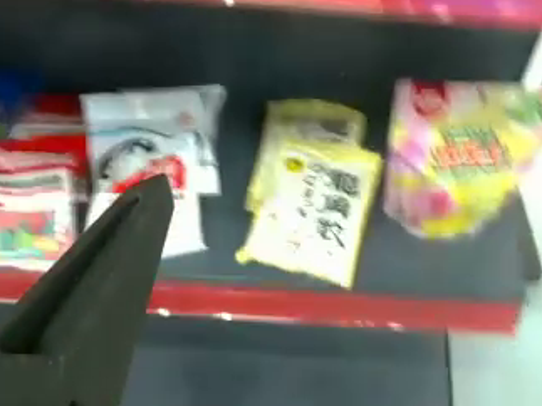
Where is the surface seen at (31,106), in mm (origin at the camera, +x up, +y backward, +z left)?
(130, -800, 319)

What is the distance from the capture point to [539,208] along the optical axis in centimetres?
127.7

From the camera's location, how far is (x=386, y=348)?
1002 mm

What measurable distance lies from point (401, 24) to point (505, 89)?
20.8cm

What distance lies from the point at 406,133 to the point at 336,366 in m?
0.568

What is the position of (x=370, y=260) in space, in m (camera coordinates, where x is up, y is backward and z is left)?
(-0.069, -0.639, -0.119)

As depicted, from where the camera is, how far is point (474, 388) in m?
1.037

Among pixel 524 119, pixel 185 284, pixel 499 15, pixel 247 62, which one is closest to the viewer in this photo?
pixel 499 15

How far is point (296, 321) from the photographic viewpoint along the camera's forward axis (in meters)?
0.644

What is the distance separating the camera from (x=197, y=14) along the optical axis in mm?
710

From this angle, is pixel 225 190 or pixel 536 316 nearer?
pixel 225 190

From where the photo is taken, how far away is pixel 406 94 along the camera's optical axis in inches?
20.93

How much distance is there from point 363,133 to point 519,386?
0.650 metres

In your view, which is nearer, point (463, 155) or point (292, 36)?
point (463, 155)

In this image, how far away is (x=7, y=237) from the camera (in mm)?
664

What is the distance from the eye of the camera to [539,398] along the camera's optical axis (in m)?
1.026

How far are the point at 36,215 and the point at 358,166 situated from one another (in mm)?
383

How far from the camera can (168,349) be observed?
40.17 inches

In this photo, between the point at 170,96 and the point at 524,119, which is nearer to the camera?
the point at 524,119

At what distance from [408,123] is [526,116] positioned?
0.117 metres

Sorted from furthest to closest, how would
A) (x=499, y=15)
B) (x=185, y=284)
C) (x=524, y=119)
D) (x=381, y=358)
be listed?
(x=381, y=358)
(x=185, y=284)
(x=524, y=119)
(x=499, y=15)

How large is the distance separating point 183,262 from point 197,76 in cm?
28.3

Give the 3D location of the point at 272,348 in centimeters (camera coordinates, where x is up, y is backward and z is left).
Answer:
(-26.5, -101.0, -0.8)
